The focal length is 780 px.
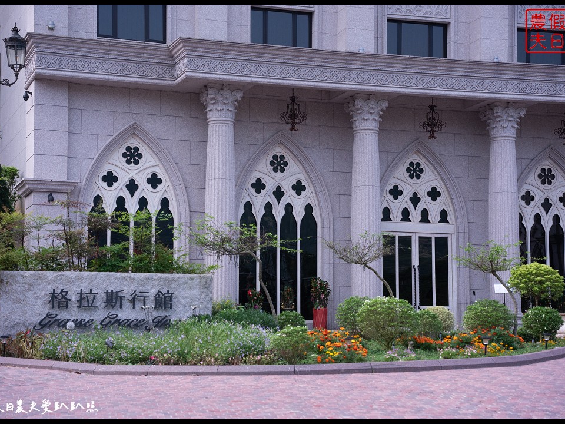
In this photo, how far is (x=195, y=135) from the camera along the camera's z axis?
2302 centimetres

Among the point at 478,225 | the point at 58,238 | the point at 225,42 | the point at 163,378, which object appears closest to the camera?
the point at 163,378

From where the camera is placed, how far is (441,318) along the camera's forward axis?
1968cm

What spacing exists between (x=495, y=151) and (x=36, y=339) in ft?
50.1

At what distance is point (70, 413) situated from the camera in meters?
8.92

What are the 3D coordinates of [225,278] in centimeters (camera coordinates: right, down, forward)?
(-154, 179, 2119)

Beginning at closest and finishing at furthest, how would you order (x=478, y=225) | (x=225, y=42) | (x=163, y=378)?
(x=163, y=378) → (x=225, y=42) → (x=478, y=225)

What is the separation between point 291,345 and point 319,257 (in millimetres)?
10285

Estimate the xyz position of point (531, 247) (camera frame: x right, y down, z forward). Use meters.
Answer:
(8.14, 1.15, 25.69)

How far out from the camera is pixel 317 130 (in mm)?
24116

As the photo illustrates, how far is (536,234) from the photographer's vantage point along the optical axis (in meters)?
25.9

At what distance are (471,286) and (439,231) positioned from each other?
199cm

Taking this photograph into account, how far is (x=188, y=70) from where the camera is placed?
21.0 m

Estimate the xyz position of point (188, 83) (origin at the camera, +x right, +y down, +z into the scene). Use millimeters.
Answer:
(-2618, -3570, 21813)

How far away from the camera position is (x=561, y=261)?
2604 cm

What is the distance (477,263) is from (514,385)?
27.9ft

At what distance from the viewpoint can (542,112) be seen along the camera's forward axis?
25739 millimetres

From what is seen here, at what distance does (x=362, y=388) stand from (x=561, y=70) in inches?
631

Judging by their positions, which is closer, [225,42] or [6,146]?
[225,42]

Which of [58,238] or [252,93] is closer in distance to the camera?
[58,238]

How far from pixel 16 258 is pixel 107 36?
29.6 feet

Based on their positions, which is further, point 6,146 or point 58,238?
point 6,146

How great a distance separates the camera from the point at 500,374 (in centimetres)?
1280
